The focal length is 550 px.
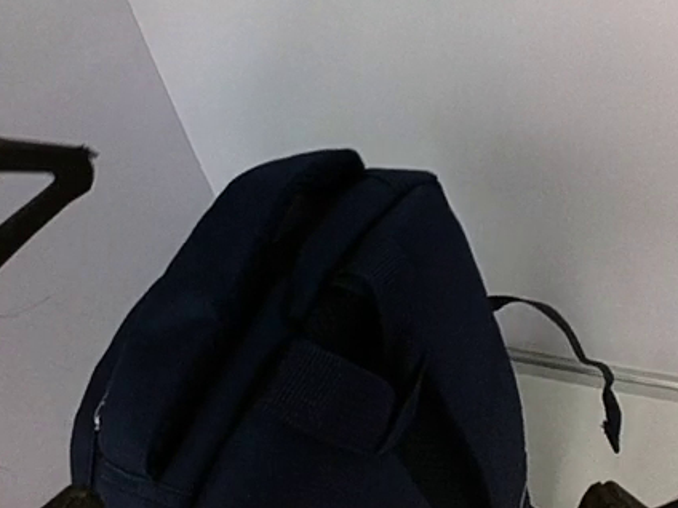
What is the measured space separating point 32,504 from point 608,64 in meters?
0.896

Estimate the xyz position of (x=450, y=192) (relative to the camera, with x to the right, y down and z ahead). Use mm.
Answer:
(128, -71, 625)

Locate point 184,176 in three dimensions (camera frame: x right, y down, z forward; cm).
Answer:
(-24.2, -12.1, 83.5)

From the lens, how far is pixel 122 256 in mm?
762

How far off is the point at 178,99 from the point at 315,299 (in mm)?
719

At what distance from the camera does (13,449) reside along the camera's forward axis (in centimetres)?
63.8

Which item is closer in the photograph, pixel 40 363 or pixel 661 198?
pixel 661 198

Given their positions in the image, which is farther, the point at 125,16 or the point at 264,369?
the point at 125,16

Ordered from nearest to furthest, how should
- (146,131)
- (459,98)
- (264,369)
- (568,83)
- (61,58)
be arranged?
(264,369) < (568,83) < (459,98) < (61,58) < (146,131)

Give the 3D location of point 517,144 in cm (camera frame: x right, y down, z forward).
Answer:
(18.2, -11.2, 53.6)

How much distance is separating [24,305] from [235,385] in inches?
24.50

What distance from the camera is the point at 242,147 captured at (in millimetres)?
791

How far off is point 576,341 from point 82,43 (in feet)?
2.486

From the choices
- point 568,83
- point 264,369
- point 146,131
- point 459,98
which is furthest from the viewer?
point 146,131

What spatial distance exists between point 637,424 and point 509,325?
0.220 meters

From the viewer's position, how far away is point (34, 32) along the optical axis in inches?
23.48

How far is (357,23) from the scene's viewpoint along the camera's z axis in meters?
0.551

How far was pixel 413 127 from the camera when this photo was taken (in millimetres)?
599

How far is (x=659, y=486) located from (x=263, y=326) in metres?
0.511

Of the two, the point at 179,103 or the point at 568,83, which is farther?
the point at 179,103

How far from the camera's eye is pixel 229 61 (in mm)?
691

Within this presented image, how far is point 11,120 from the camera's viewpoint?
59.6 centimetres

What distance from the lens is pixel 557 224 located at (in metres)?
0.566
